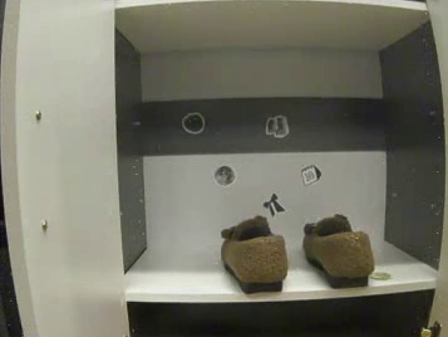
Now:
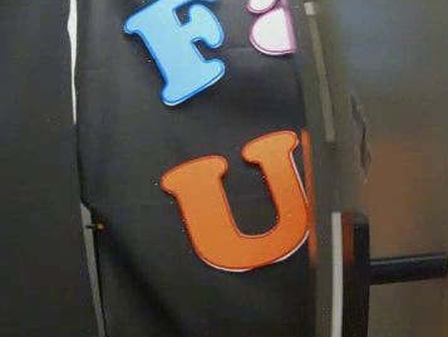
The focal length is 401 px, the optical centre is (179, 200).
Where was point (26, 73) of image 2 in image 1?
out of view
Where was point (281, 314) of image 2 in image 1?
hidden
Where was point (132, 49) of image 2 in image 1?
hidden
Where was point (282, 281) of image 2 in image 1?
hidden
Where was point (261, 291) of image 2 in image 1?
hidden
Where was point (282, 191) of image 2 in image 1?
hidden
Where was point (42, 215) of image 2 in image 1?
out of view
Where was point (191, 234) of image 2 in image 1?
hidden
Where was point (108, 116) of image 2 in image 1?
hidden
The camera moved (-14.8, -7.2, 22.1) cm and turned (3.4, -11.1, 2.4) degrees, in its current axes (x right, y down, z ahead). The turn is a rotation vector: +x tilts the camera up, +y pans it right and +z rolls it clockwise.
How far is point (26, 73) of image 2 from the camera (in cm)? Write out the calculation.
Same point in image 1: out of view, so can't triangulate
Depth by eye ≈ 85.6 cm
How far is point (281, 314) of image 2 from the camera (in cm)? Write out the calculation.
Same point in image 1: hidden, so can't triangulate
Depth by eye ≈ 94.2 cm
